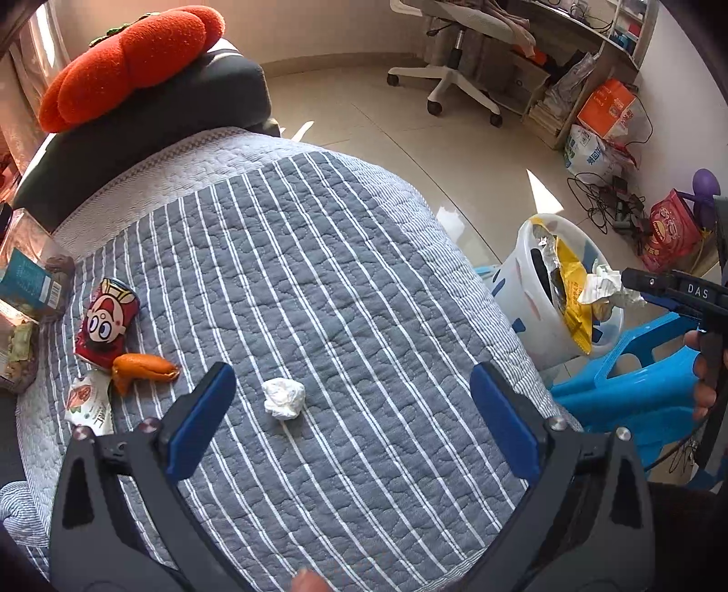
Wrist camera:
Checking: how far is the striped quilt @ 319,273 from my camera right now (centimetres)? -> Looks like 26.3 centimetres.
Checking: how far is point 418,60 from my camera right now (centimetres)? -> Looks like 125.1 centimetres.
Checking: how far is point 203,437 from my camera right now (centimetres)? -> Looks like 7.7 centimetres.
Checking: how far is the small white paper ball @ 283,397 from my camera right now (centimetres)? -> Looks like 19.6 centimetres.
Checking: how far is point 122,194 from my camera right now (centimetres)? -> Looks like 29.5 centimetres.
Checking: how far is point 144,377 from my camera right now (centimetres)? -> Looks like 19.1 centimetres.
